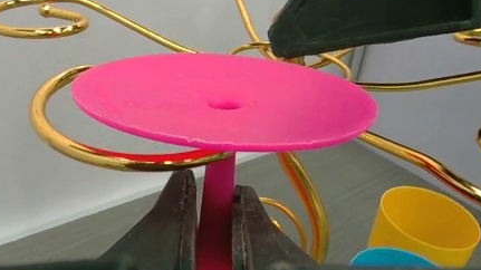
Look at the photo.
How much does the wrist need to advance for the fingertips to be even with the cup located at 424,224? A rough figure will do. About 14 cm along the axis.
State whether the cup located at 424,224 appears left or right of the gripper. Going by the photo, right.
